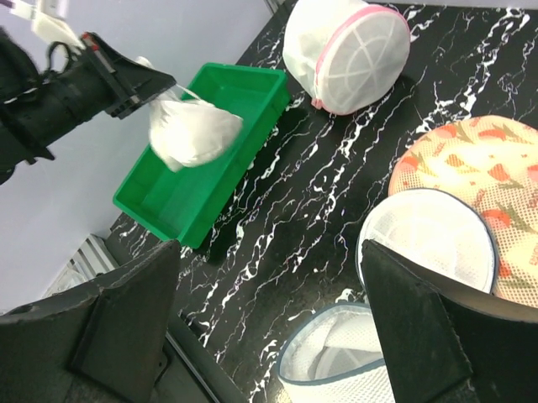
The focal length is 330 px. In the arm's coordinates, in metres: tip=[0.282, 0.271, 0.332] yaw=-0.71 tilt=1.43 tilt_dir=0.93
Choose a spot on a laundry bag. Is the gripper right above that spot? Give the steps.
Laundry bag: pixel (346, 46)
Spot straight below the gripper: (393, 342)
Gap right in the image ≈ 0.033 m, ignoring height (the point only appears left of the landing spot because of the viewpoint)
Gap up in the image ≈ 0.358 m
Image right, in the arm's axes = (cos(yaw), sin(yaw)) = (cos(-0.71), sin(-0.71)) = (0.758, -0.652)
Image up, in the arm's axes = (-sin(yaw), cos(yaw)) = (0.652, 0.758)
Move = gap right × image right + gap up × image up = 0.033 × (0.758, -0.652) + 0.358 × (0.652, 0.758) = (0.258, 0.250) m
New position = tip + move = (0.282, 0.271) + (0.258, 0.250) = (0.540, 0.521) m
Distance to move = √(0.258² + 0.250²) = 0.359 m
Lined up (within 0.02 m)? 0.359 ≥ 0.02, so no
